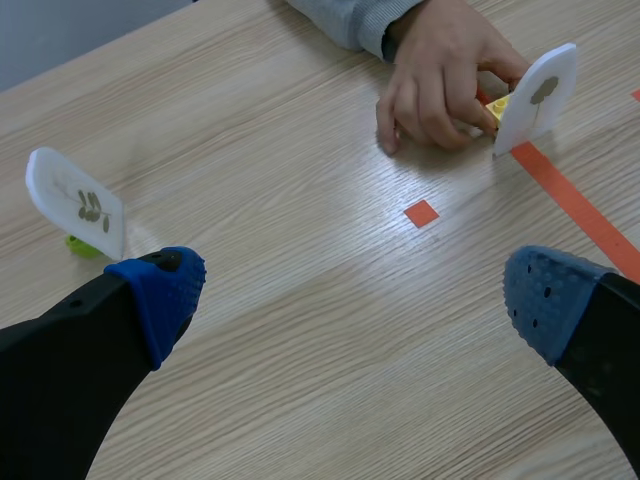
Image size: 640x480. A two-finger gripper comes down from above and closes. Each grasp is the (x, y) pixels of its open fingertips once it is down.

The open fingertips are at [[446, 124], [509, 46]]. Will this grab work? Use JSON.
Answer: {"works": false, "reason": "misses"}

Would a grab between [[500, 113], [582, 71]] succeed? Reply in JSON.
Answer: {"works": true}

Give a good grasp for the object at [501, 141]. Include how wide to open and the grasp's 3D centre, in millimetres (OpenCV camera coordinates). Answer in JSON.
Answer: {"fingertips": [[482, 113], [597, 66]], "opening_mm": 88, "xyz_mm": [154, -112, 277]}

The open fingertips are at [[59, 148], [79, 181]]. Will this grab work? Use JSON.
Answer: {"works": false, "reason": "slips"}

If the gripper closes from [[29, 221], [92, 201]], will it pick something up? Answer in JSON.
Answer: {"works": true}

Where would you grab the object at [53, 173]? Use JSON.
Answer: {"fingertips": [[28, 224], [94, 166]]}

